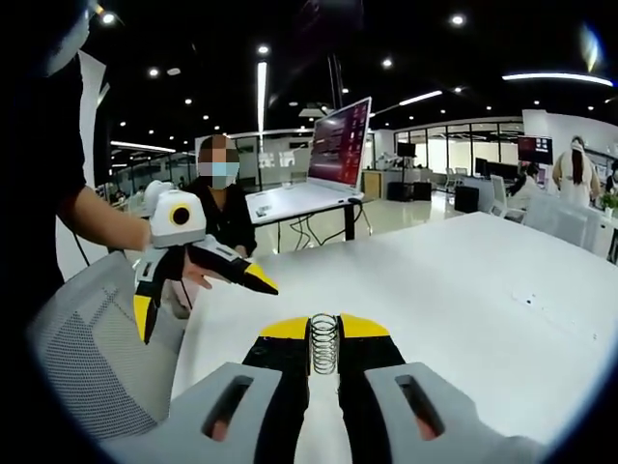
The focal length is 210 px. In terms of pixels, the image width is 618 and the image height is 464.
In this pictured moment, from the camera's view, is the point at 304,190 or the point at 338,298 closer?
the point at 338,298

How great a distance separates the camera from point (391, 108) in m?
4.604

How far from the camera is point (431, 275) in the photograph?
0.381 metres

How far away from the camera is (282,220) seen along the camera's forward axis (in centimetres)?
41.9

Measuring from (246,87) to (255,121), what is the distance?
5.753 ft

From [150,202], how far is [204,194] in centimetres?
66.3

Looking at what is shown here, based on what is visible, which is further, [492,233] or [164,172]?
[164,172]

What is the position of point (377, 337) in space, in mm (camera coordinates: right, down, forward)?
(27, 49, 80)

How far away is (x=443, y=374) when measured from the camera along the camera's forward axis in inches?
6.45

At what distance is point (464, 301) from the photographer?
11.08 inches

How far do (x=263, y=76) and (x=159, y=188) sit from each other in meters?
3.547

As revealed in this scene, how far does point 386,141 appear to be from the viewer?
529.0 cm

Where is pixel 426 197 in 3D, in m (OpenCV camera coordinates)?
(2.789, -0.774, 4.710)

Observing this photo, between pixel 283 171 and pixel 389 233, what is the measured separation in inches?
189.18

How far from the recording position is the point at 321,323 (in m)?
0.114

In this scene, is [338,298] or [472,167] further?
[472,167]

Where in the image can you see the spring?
(325, 353)

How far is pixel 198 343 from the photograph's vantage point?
0.788ft
